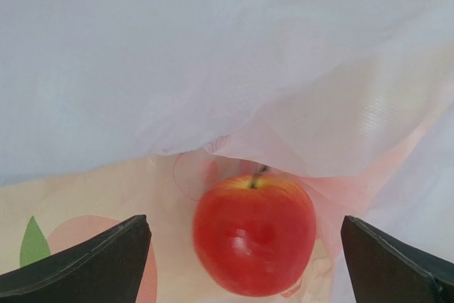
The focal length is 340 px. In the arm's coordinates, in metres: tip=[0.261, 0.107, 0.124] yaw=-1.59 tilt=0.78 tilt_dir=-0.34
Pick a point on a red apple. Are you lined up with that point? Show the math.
Red apple: at (254, 234)
Where the gripper would land, going straight down: (206, 188)
Error right in the picture ≈ 0.013 m
Error up in the picture ≈ -0.015 m
Picture right, in the arm's axes = (cos(yaw), sin(yaw)) = (cos(-1.59), sin(-1.59)) = (-0.019, -1.000)
Picture up, in the arm's axes = (-sin(yaw), cos(yaw)) = (1.000, -0.019)
Move = error right * picture right + error up * picture up = 0.013 * (-0.019, -1.000) + (-0.015) * (1.000, -0.019) = (-0.015, -0.013) m
New position = tip + move = (0.261, 0.107) + (-0.015, -0.013) = (0.246, 0.094) m
Length of the move = sqrt((-0.015)^2 + (-0.013)^2) = 0.01985 m
Lined up (within 0.02 m)? 0.01985 < 0.02, so yes
